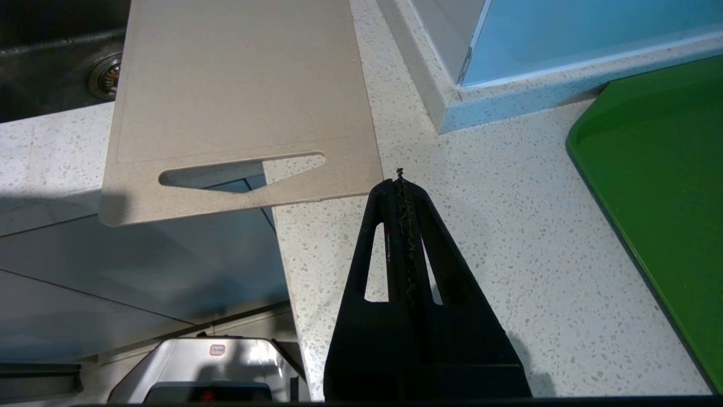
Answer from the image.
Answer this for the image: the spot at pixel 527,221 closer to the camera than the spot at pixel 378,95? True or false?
true

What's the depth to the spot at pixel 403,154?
Close to 34.7 cm.

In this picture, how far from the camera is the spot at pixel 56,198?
Approximately 32.6 cm.

